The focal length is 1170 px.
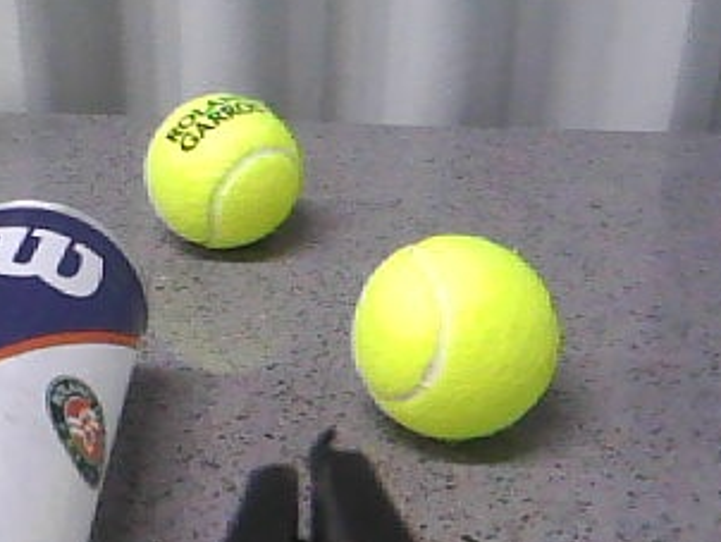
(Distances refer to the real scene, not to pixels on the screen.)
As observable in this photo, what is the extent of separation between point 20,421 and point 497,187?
1.158 ft

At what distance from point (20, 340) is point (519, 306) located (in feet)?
0.501

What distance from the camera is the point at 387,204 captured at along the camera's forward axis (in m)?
0.563

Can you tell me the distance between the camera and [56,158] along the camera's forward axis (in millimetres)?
597

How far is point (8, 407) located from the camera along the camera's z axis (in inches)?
10.95

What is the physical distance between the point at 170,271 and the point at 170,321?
0.044 m

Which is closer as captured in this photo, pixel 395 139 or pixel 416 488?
pixel 416 488

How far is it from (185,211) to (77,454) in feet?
0.700

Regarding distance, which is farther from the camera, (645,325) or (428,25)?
(428,25)

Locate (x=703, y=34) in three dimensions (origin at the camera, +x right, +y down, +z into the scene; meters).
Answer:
(0.191, -0.133, 0.670)

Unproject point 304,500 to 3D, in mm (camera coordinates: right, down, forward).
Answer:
(-11, 45, 232)

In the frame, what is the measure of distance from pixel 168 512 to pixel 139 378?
7.4cm

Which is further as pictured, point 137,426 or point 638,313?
point 638,313

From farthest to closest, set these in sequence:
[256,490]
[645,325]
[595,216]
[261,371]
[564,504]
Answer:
[595,216] → [645,325] → [261,371] → [564,504] → [256,490]

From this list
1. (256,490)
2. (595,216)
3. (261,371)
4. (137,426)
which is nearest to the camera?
(256,490)

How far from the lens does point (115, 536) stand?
1.128ft

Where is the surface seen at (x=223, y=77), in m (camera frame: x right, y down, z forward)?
(-0.081, -0.114, 0.684)

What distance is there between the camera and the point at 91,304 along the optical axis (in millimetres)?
332

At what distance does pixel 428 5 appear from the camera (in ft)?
2.171

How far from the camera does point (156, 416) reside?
15.61 inches

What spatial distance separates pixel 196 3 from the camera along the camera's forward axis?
26.20 inches

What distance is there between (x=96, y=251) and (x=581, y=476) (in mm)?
168

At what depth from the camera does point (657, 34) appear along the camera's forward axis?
0.666m
